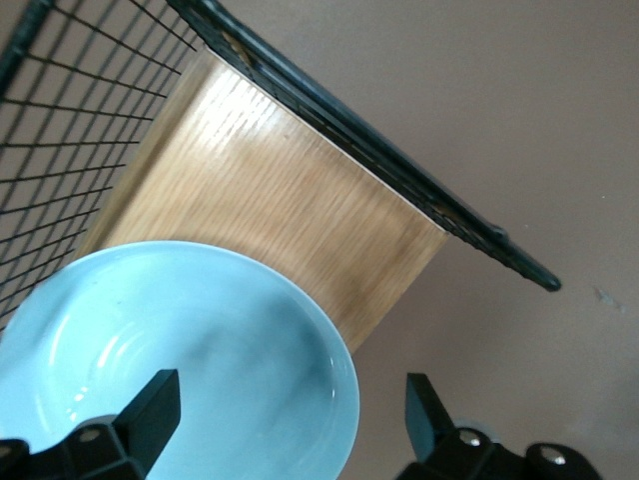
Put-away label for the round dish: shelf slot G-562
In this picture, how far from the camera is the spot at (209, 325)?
The depth is 0.203m.
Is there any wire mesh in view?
Yes, there is black wire mesh in view.
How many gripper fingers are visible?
Two gripper fingers are visible.
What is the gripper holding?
The gripper is open and doesn't appear to be holding anything.
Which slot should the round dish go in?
Shelf slot G-562
